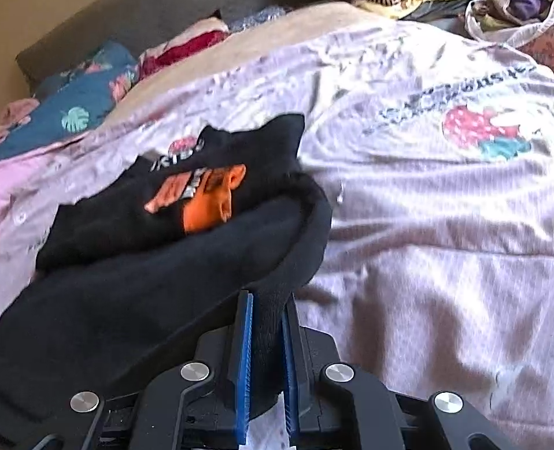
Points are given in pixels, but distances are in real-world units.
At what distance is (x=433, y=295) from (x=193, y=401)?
0.565 ft

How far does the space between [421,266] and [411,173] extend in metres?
0.110

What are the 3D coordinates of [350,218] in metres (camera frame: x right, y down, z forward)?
(0.059, -0.006, 0.285)

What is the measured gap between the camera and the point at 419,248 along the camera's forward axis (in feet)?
0.772

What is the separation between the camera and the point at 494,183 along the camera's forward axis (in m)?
0.261

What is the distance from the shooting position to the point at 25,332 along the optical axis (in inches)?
12.24

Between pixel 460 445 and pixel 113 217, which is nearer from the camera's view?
pixel 460 445

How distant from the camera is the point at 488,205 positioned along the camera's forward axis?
0.239m

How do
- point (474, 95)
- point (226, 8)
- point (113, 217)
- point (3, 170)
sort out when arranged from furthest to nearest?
point (226, 8), point (3, 170), point (113, 217), point (474, 95)

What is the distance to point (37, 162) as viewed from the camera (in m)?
0.985

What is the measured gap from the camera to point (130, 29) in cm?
184.7

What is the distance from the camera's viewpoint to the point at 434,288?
0.664 feet

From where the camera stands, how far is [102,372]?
0.809ft

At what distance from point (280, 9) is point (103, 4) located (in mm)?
1165

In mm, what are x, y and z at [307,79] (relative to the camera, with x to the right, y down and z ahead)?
(58, -268, 616)

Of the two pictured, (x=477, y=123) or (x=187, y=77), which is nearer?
(x=477, y=123)

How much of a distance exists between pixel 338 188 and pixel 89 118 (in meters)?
1.177

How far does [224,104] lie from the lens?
0.688 meters

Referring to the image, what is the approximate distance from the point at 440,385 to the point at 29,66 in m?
2.800

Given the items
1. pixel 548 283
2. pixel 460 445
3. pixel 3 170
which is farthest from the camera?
pixel 3 170

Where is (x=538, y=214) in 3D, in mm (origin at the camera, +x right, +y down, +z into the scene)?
(199, -6, 217)

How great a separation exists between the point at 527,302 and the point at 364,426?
18.4 centimetres

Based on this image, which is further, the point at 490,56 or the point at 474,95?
the point at 490,56
